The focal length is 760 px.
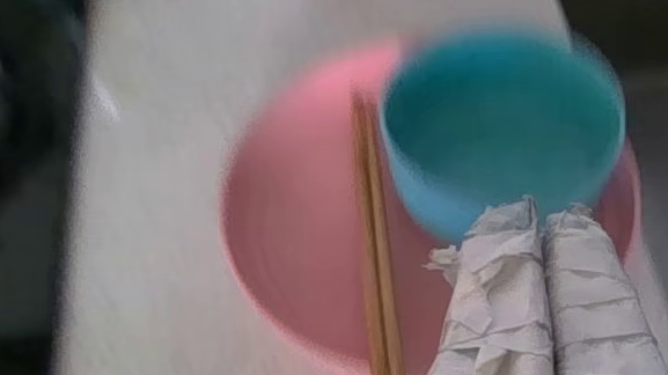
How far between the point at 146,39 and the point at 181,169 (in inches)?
3.88

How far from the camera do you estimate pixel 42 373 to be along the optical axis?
1.049 feet

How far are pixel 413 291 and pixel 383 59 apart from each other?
129 mm

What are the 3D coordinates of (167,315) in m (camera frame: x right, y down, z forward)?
(-0.068, 0.054, 0.327)

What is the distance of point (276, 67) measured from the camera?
0.423m

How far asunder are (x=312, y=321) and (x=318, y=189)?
0.075 m

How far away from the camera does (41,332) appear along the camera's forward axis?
0.331 meters

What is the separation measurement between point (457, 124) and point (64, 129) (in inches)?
7.61

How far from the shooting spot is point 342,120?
382 millimetres

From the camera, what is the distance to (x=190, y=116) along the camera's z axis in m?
0.402

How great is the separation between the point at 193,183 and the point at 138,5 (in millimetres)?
140

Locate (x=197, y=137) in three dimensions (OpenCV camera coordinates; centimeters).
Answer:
(-6.4, -2.3, 39.1)

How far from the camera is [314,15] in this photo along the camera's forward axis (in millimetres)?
449

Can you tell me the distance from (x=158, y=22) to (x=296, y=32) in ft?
0.250

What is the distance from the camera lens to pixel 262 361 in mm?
312

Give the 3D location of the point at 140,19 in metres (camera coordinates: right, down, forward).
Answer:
(-0.103, -0.091, 0.451)

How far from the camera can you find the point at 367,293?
0.957ft

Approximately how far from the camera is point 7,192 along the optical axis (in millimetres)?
379
